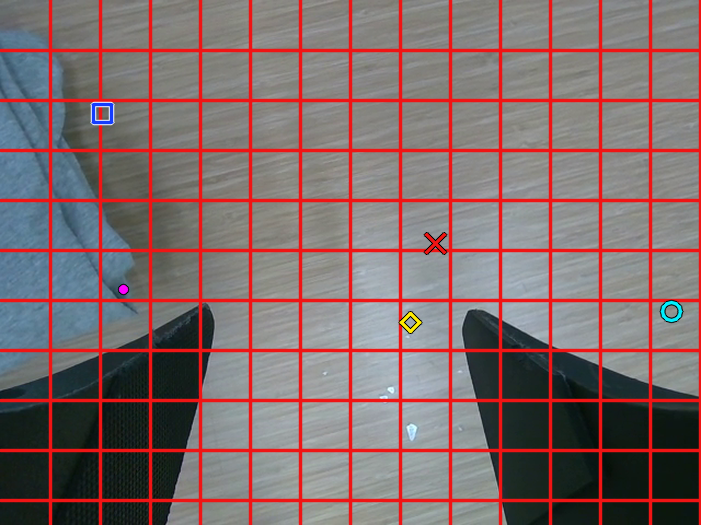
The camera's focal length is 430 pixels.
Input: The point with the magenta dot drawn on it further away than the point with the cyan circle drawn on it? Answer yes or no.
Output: No.
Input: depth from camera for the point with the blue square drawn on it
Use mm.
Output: 352
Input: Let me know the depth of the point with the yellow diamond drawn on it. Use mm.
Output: 387
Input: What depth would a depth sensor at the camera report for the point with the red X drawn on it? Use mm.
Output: 383
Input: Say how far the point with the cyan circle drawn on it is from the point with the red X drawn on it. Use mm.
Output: 243
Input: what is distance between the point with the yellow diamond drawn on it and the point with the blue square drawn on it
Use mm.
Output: 316
